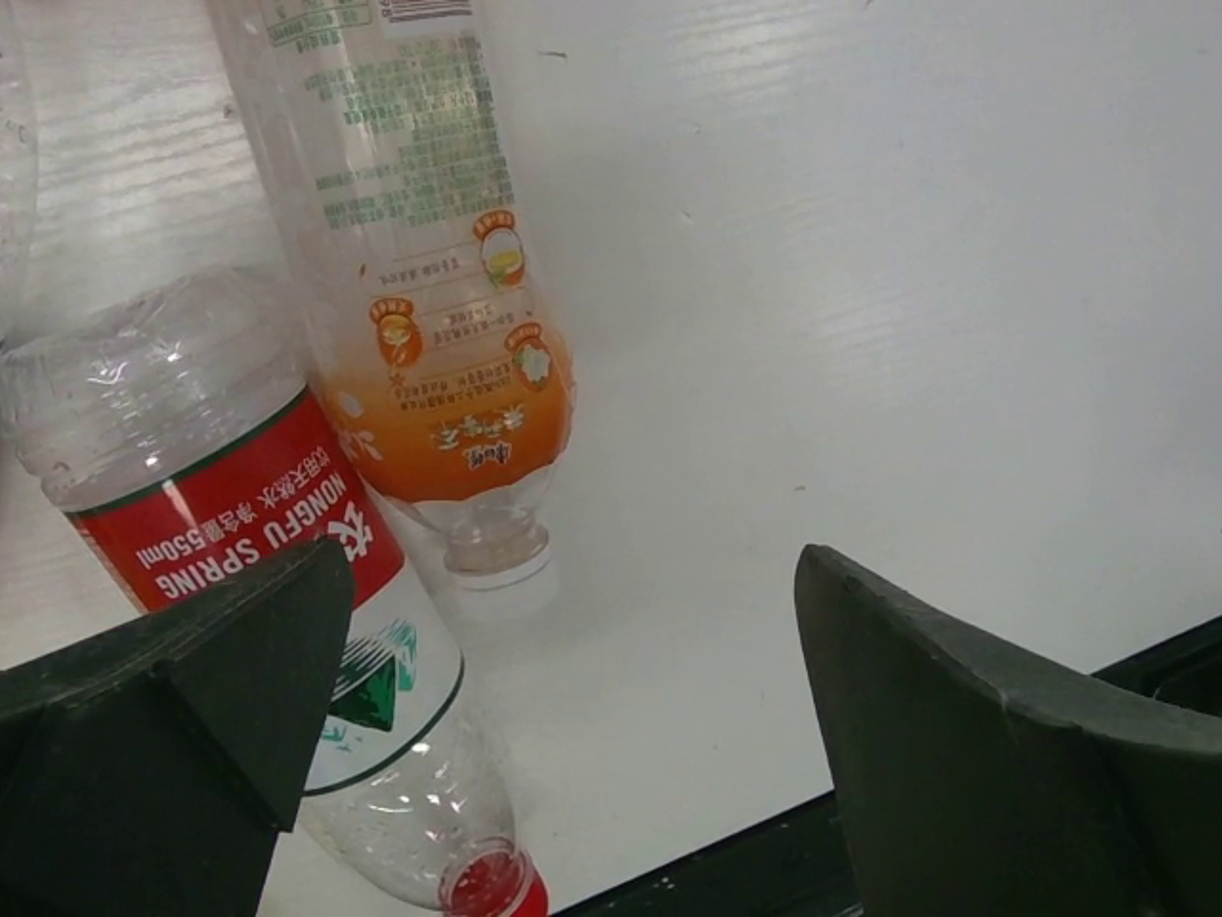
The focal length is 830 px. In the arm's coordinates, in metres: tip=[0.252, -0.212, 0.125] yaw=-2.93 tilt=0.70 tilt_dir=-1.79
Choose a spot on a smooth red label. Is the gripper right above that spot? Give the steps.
Smooth red label: at (272, 495)
Where the gripper would land: (497, 476)
Offset right in the image ≈ -0.052 m
Offset up in the image ≈ 0.000 m
Image right, in the arm's axes = (cos(yaw), sin(yaw)) = (cos(-2.93), sin(-2.93)) = (-0.978, -0.210)
Image up, in the arm's axes = (-sin(yaw), cos(yaw)) = (0.210, -0.978)
Move = offset right · image right + offset up · image up = -0.052 · (-0.978, -0.210) + 0.000 · (0.210, -0.978) = (0.051, 0.011) m
Goal = tip + move = (0.252, -0.212) + (0.051, 0.011) = (0.303, -0.201) m
Distance to move = √(0.051² + 0.011²) = 0.052 m
Lined up (within 0.02 m)? 0.052 ≥ 0.02, so no
